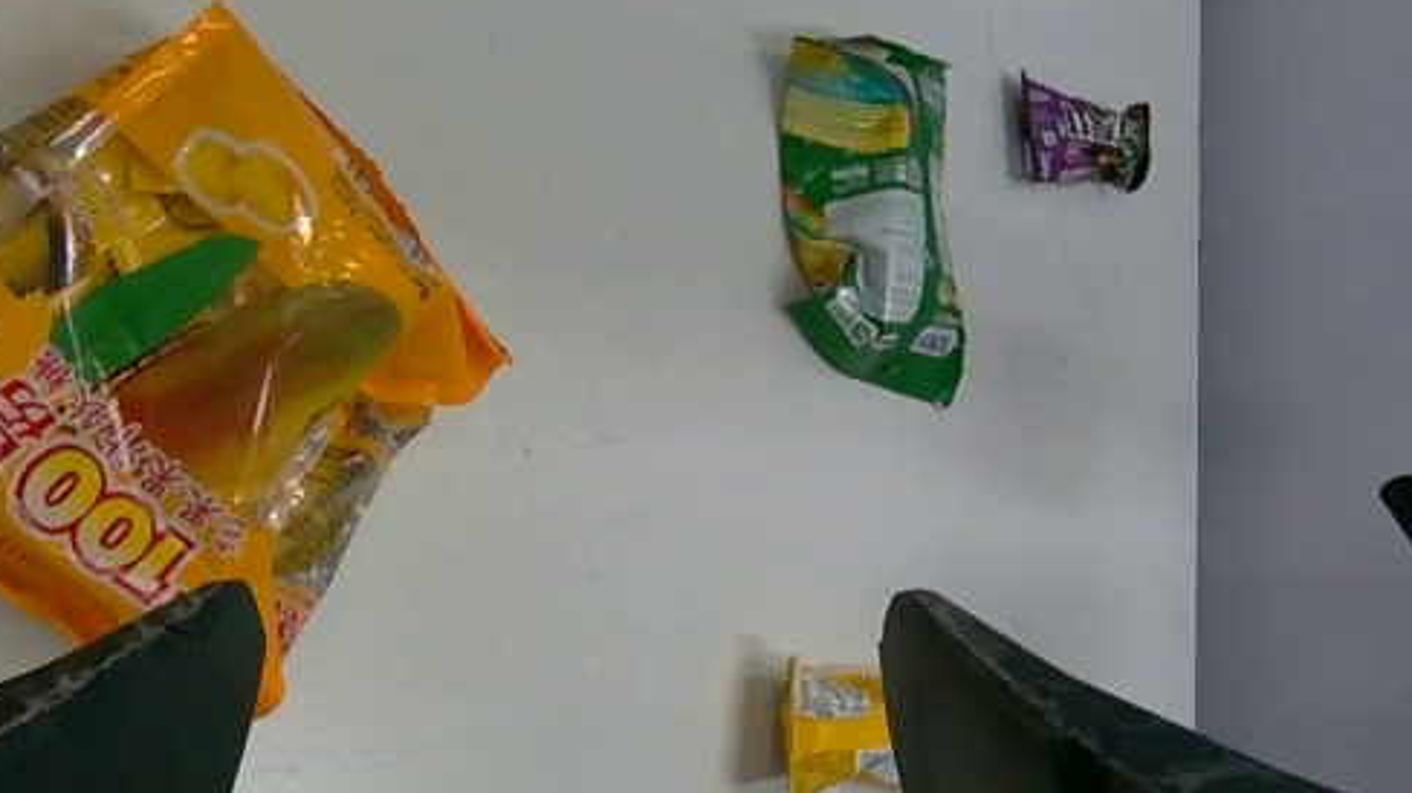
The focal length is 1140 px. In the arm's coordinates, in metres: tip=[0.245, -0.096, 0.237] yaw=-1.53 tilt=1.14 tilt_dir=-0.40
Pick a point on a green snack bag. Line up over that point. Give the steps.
Green snack bag: pixel (863, 102)
Where the gripper would land: (55, 590)
Offset right in the picture ≈ 0.313 m
Offset up in the picture ≈ 0.212 m
Picture right, in the arm's axes = (cos(yaw), sin(yaw)) = (cos(-1.53), sin(-1.53)) = (0.041, -0.999)
Picture up, in the arm's axes = (-sin(yaw), cos(yaw)) = (0.999, 0.041)
Move = offset right * picture right + offset up * picture up = 0.313 * (0.041, -0.999) + 0.212 * (0.999, 0.041) = (0.225, -0.304) m
Target = tip + move = (0.245, -0.096) + (0.225, -0.304) = (0.470, -0.400) m
Distance to move = sqrt(0.225^2 + (-0.304)^2) = 0.378 m
Lined up to begin with (within 0.02 m)? 0.378 >= 0.02, so no
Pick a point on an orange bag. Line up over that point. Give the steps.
Orange bag: pixel (137, 377)
Where the gripper would land: (55, 590)
Offset right in the picture ≈ -0.001 m
Offset up in the picture ≈ 0.051 m
Picture right, in the arm's axes = (cos(yaw), sin(yaw)) = (cos(-1.53), sin(-1.53)) = (0.041, -0.999)
Picture up, in the arm's axes = (-sin(yaw), cos(yaw)) = (0.999, 0.041)
Move = offset right * picture right + offset up * picture up = -0.001 * (0.041, -0.999) + 0.051 * (0.999, 0.041) = (0.051, 0.003) m
Target = tip + move = (0.245, -0.096) + (0.051, 0.003) = (0.296, -0.093) m
Distance to move = sqrt(0.051^2 + 0.003^2) = 0.051 m
Lined up to begin with (within 0.02 m)? 0.051 >= 0.02, so no
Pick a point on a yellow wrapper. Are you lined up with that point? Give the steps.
Yellow wrapper: pixel (837, 739)
Where the gripper would land: (55, 590)
Offset right in the picture ≈ 0.308 m
Offset up in the picture ≈ -0.067 m
Picture right, in the arm's axes = (cos(yaw), sin(yaw)) = (cos(-1.53), sin(-1.53)) = (0.041, -0.999)
Picture up, in the arm's axes = (-sin(yaw), cos(yaw)) = (0.999, 0.041)
Move = offset right * picture right + offset up * picture up = 0.308 * (0.041, -0.999) + (-0.067) * (0.999, 0.041) = (-0.054, -0.310) m
Target = tip + move = (0.245, -0.096) + (-0.054, -0.310) = (0.191, -0.406) m
Distance to move = sqrt((-0.054)^2 + (-0.310)^2) = 0.315 m
Lined up (within 0.02 m)? 0.315 >= 0.02, so no
